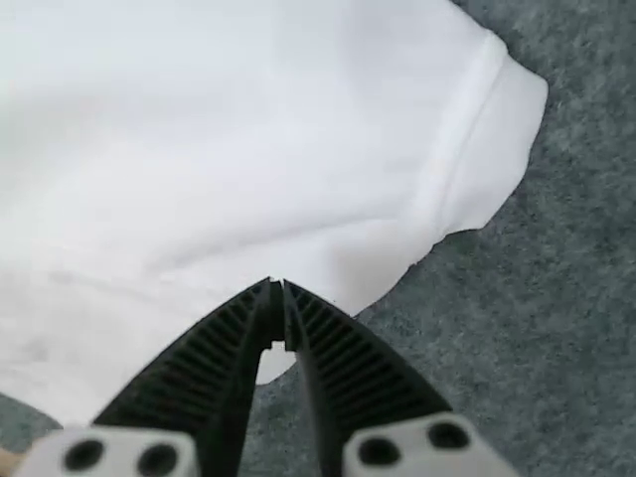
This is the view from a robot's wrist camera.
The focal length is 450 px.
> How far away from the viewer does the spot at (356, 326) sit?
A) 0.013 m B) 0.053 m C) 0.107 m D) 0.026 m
C
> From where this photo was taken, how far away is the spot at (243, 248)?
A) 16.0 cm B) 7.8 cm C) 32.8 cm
A
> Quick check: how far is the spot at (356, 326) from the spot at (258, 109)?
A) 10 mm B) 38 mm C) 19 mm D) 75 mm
D
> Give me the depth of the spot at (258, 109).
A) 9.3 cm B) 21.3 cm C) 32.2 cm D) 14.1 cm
D
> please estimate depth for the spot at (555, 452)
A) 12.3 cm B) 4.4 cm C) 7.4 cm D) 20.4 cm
D
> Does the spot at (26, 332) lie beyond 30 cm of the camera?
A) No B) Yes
A
